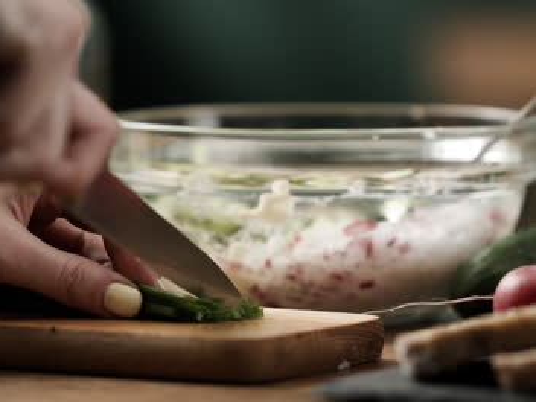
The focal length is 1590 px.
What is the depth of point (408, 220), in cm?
68.9
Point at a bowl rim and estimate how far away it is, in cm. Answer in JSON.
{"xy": [317, 108], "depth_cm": 92.5}
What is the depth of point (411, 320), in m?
0.696
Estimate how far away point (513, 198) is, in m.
0.730
